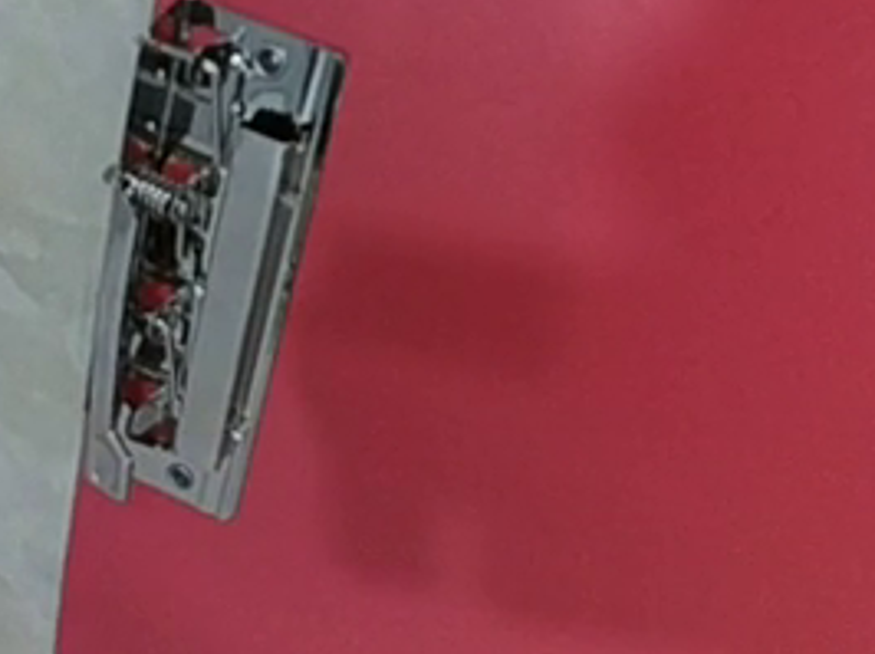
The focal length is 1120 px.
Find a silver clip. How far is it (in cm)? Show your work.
Location: (231, 113)
Endpoints: (110, 236), (289, 280)
Apparent size = sqrt((289 - 110)^2 + (280 - 236)^2) = 184 px
Physical size ≈ 3.1 cm
Depth = focal length * physical size / apparent size = 1120 * 3.1 / 184 = 18.9 cm
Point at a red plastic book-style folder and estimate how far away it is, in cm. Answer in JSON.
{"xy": [860, 254], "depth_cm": 15.6}
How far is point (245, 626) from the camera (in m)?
0.220
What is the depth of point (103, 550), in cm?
22.4
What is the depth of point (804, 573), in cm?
17.8
